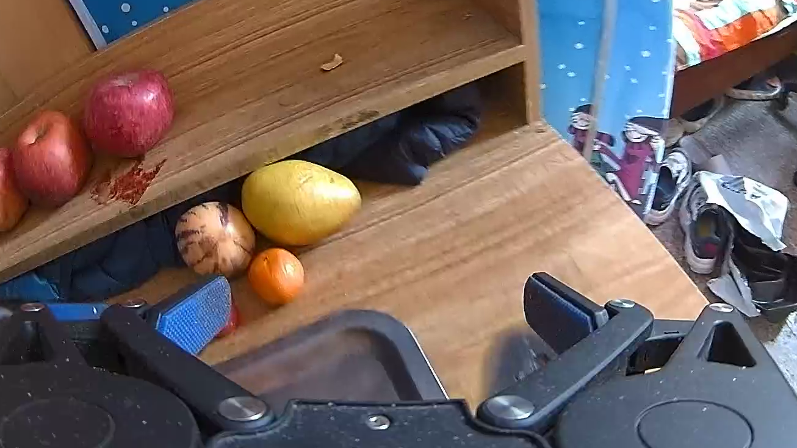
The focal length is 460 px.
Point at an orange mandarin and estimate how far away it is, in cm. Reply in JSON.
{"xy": [276, 276], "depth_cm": 25.5}
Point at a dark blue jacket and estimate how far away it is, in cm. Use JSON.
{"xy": [409, 137], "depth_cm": 30.1}
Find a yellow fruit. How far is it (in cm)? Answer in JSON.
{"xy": [299, 201], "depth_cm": 26.5}
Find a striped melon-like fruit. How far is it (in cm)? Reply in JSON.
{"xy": [215, 238], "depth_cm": 26.1}
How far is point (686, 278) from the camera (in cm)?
20.4
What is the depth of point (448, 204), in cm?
29.1
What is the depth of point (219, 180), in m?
0.273
